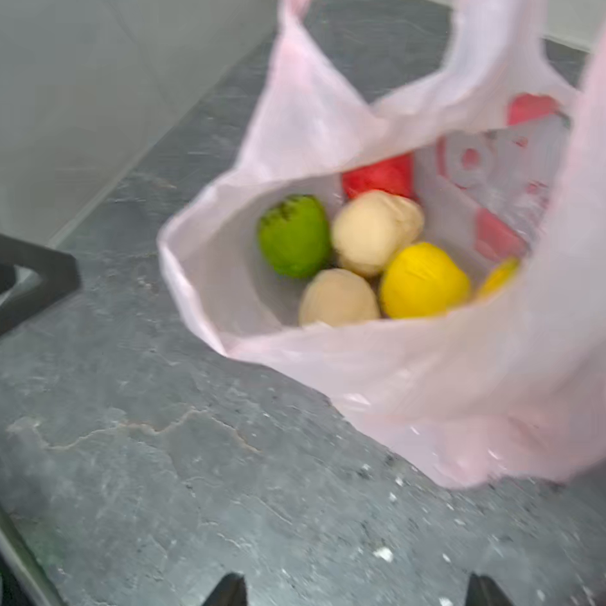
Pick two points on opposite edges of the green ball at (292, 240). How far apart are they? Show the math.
Physical size ≈ 6.4 cm
Opposite edges: (267, 259), (327, 217)
Size in pixels = √((327 - 267)² + (259 - 217)²) = 73 px
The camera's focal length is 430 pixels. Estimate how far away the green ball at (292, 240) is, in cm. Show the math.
Depth = focal length · physical size / size in pixels = 430 · 6.4 / 73 = 37.7 cm
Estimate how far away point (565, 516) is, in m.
0.31
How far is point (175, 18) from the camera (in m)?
0.56
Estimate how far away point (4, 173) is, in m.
0.50
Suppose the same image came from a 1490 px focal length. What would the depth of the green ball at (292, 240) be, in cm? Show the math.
Depth = focal length · physical size / size in pixels = 1490 · 6.4 / 73 = 130.6 cm
